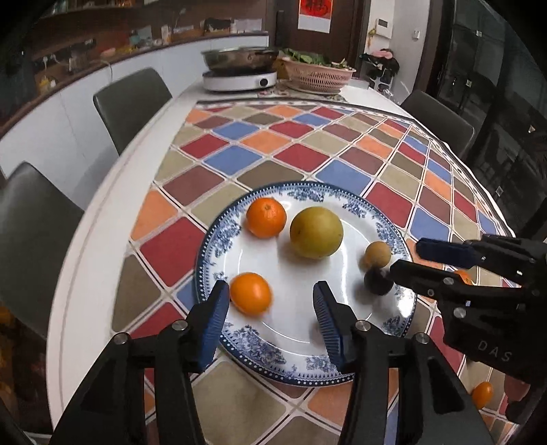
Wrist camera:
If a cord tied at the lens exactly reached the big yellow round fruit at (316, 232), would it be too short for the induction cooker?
yes
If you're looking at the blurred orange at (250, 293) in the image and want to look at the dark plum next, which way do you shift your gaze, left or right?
right
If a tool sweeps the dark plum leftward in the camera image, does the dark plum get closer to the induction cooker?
yes
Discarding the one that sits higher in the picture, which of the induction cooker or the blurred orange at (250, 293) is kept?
the blurred orange
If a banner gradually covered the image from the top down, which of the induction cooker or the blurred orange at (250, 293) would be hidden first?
the induction cooker
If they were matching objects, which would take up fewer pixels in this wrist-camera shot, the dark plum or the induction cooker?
the induction cooker
